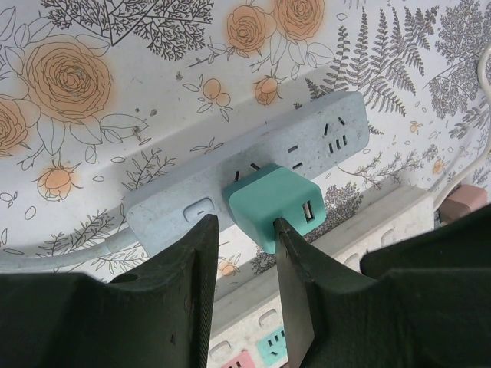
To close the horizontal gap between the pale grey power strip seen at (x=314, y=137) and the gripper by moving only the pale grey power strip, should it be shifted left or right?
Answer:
left
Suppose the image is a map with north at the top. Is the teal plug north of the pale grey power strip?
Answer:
no
